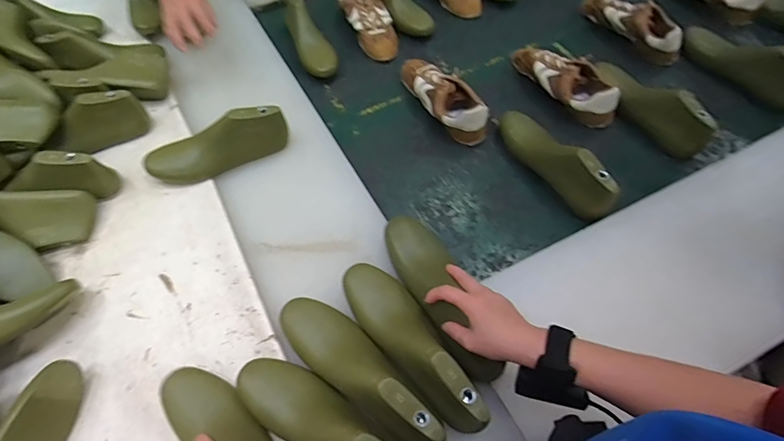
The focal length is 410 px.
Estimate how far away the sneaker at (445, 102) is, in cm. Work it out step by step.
Edges: (407, 60), (483, 140)
Physical span parallel to the image plane ≈ 22.4 cm
Span in the image = √((483 - 407)² + (140 - 60)²) = 110 px
Depth = focal length · physical span / span in the image = 410 · 22.4 / 110 = 83.5 cm
